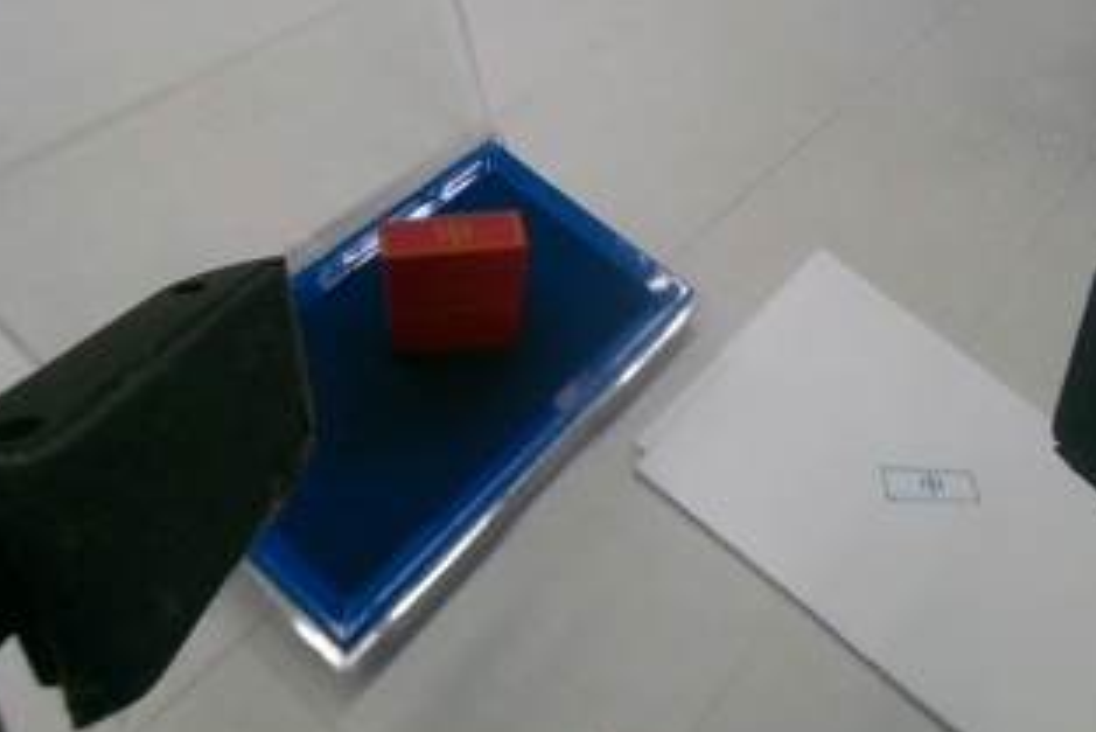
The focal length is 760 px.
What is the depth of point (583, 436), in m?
0.210
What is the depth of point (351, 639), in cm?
16.2
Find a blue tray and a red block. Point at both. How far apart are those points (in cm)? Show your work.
Blue tray: pixel (446, 429), depth ≈ 19.1 cm
Red block: pixel (453, 257), depth ≈ 17.0 cm
Gap in the image plane ≈ 4.1 cm
Depth gap = 19.1 - 17.0 = 2.1 cm
Straight-line distance = √(gap in the image plane² + depth gap²) = √(4.1² + 2.1²) = 4.6 cm
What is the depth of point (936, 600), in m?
0.206
